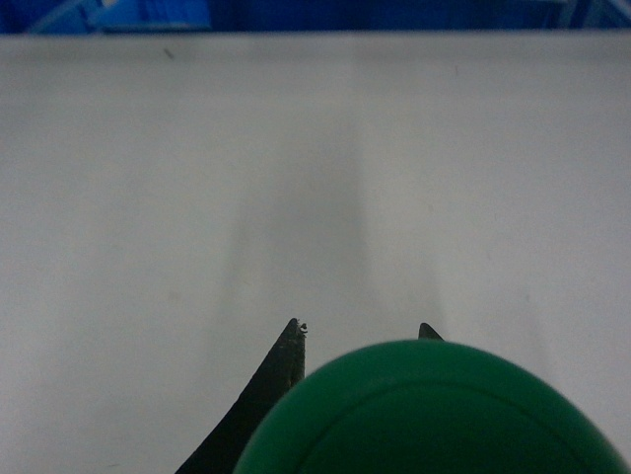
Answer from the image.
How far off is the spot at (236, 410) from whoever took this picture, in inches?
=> around 3.0 inches
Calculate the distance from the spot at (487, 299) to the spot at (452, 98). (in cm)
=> around 14.8 centimetres
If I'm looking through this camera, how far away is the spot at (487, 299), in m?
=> around 0.178 metres
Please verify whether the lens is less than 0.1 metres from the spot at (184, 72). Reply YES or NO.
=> NO
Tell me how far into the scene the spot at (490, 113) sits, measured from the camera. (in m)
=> around 0.252 metres
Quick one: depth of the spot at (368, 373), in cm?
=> around 6.3 centimetres
